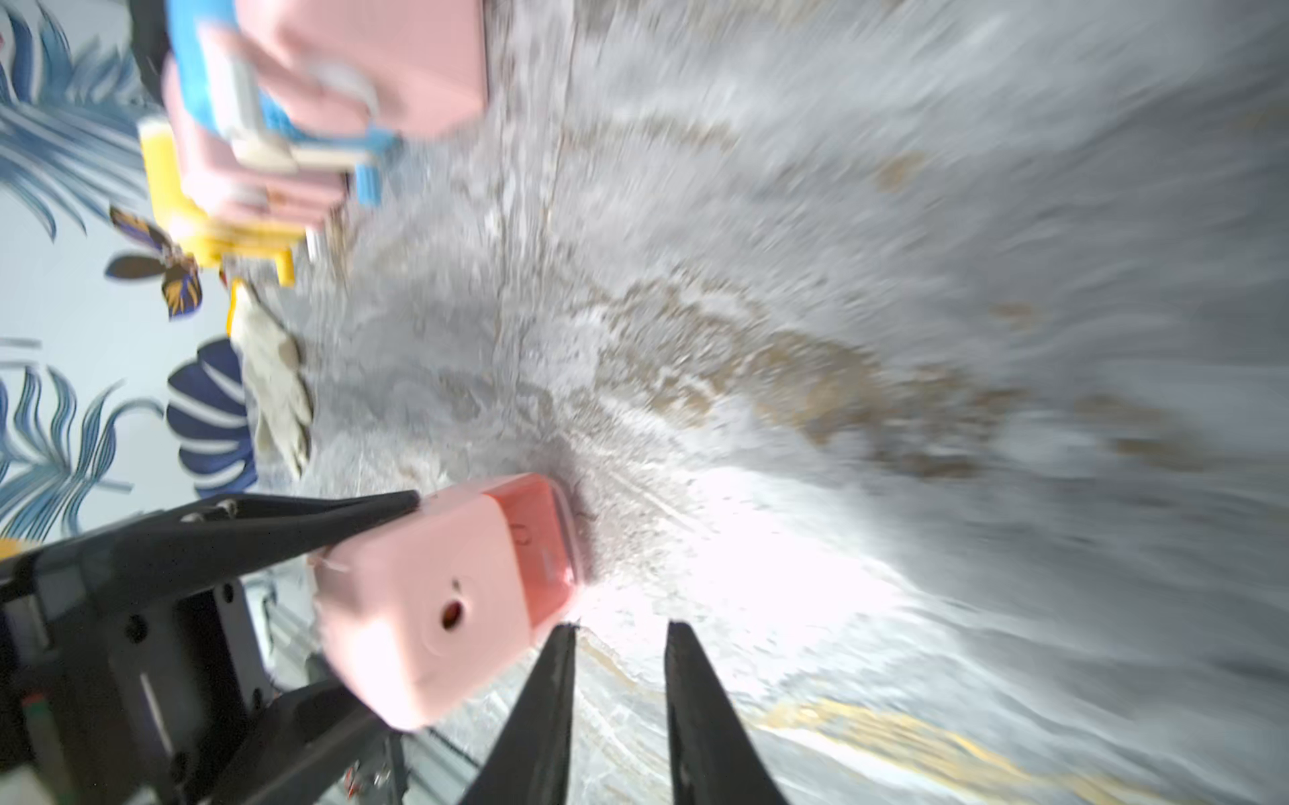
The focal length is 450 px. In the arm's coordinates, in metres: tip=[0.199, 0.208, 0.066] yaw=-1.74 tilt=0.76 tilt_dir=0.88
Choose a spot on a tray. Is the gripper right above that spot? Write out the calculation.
Tray: pixel (540, 541)
Where the gripper would land: (750, 551)
Error right in the picture ≈ -0.078 m
Error up in the picture ≈ -0.012 m (measured in the arm's xy plane; from this camera angle, the point appears above the landing spot)
Picture right, in the arm's axes = (cos(yaw), sin(yaw)) = (cos(-1.74), sin(-1.74)) = (-0.168, -0.986)
Picture up, in the arm's axes = (-sin(yaw), cos(yaw)) = (0.986, -0.168)
Move = error right · picture right + error up · picture up = -0.078 · (-0.168, -0.986) + (-0.012) · (0.986, -0.168) = (0.001, 0.079) m
Target = tip + move = (0.199, 0.208) + (0.001, 0.079) = (0.200, 0.287) m
Distance to move = √(0.001² + 0.079²) = 0.079 m
Lined up (within 0.02 m)? 0.079 ≥ 0.02, so no
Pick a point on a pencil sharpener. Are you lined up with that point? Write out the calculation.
Pencil sharpener: pixel (425, 613)
Where the gripper would land: (750, 551)
Error right in the picture ≈ -0.074 m
Error up in the picture ≈ -0.018 m
Picture right, in the arm's axes = (cos(yaw), sin(yaw)) = (cos(-1.74), sin(-1.74)) = (-0.168, -0.986)
Picture up, in the arm's axes = (-sin(yaw), cos(yaw)) = (0.986, -0.168)
Move = error right · picture right + error up · picture up = -0.074 · (-0.168, -0.986) + (-0.018) · (0.986, -0.168) = (-0.005, 0.076) m
Target = tip + move = (0.199, 0.208) + (-0.005, 0.076) = (0.194, 0.284) m
Distance to move = √((-0.005)² + 0.076²) = 0.076 m
Lined up (within 0.02 m)? 0.076 ≥ 0.02, so no
